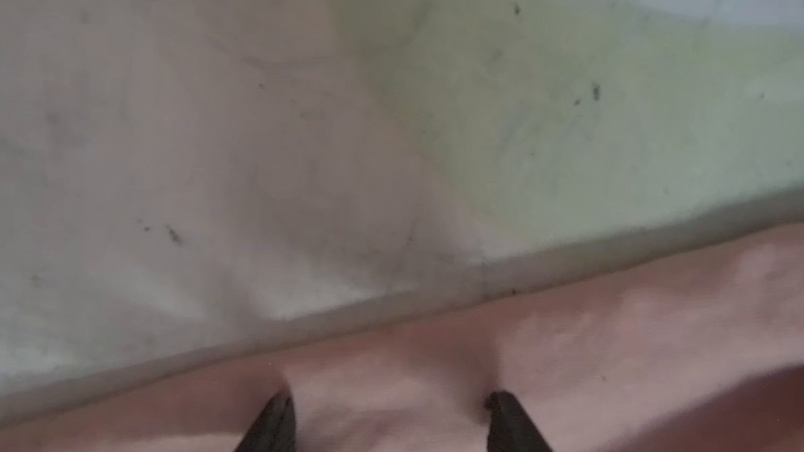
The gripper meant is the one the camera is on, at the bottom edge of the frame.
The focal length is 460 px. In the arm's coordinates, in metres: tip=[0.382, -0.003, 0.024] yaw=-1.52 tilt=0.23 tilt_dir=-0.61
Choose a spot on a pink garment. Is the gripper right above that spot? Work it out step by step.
Pink garment: pixel (782, 336)
Spot straight below the gripper: (386, 403)
Offset right in the image ≈ 0.097 m
Offset up in the image ≈ 0.008 m
Image right, in the arm's axes = (cos(yaw), sin(yaw)) = (cos(-1.52), sin(-1.52)) = (0.051, -0.999)
Image up, in the arm's axes = (-sin(yaw), cos(yaw)) = (0.999, 0.051)
Move = offset right × image right + offset up × image up = 0.097 × (0.051, -0.999) + 0.008 × (0.999, 0.051) = (0.013, -0.096) m
New position = tip + move = (0.382, -0.003) + (0.013, -0.096) = (0.395, -0.099) m
Length of the move = √(0.013² + (-0.096)²) = 0.097 m
Lined up (within 0.02 m)? 0.097 ≥ 0.02, so no
